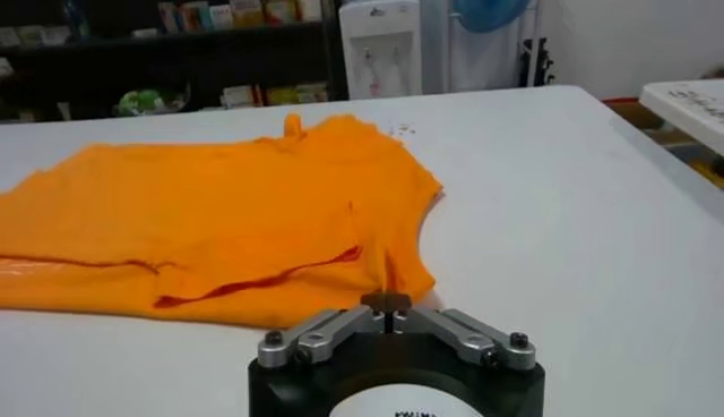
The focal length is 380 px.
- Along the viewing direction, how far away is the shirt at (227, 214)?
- around 375 mm
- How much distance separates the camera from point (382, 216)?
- around 334 mm
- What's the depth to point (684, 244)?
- around 275 mm
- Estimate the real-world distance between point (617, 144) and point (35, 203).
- around 670 mm
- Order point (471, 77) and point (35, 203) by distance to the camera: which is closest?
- point (35, 203)
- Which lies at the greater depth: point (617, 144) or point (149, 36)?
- point (149, 36)
